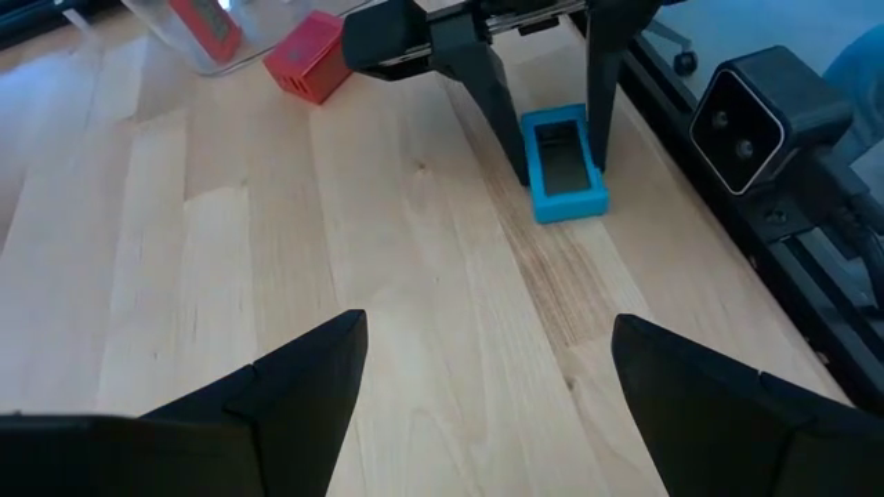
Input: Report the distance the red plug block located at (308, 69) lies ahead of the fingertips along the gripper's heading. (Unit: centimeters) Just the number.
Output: 21.9
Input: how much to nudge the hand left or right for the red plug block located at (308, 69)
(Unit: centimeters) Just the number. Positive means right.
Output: -10.1
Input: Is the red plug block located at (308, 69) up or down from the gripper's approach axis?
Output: up
